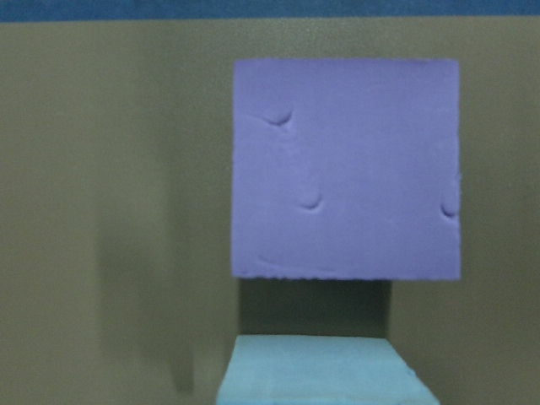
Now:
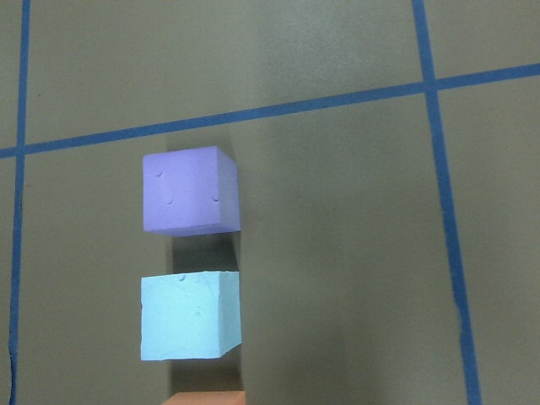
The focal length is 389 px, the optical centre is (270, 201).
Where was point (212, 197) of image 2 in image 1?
[441, 202]
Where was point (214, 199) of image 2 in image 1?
[446, 211]
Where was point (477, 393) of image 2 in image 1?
out of view
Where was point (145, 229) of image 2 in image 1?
[235, 270]
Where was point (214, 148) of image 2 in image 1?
[450, 66]
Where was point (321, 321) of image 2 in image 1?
out of view
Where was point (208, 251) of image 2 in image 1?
[318, 290]
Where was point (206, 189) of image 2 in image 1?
[422, 180]
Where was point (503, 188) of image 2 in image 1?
out of view
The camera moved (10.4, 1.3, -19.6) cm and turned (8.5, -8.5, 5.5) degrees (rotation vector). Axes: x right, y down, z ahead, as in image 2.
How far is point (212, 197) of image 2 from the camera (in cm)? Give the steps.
Same point in image 1: (441, 202)
Lens distortion: small
With the camera's turn undone = (441, 202) rotated by (-8.5, 8.5, -5.5) degrees = (519, 242)
Shift in x = 519 - 212 = 307 px
Pixels from centre = 519 - 270 = 249 px
Depth = (focal length * move right - pixels from centre * move ahead) / shift = (389 * 10.4 - 249 * (-19.6)) / 307 = (4045.6 - (-4880.4)) / 307 = 8926 / 307 = 29.1 cm
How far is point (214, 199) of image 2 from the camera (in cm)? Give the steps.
Same point in image 1: (446, 211)
Lens distortion: small
With the camera's turn undone = (446, 211) rotated by (-8.5, 8.5, -5.5) degrees = (527, 251)
Shift in x = 527 - 214 = 313 px
Pixels from centre = 527 - 270 = 257 px
Depth = (focal length * move right - pixels from centre * move ahead) / shift = (389 * 10.4 - 257 * (-19.6)) / 313 = (4045.6 - (-5037.2)) / 313 = 9082.8 / 313 = 29.0 cm
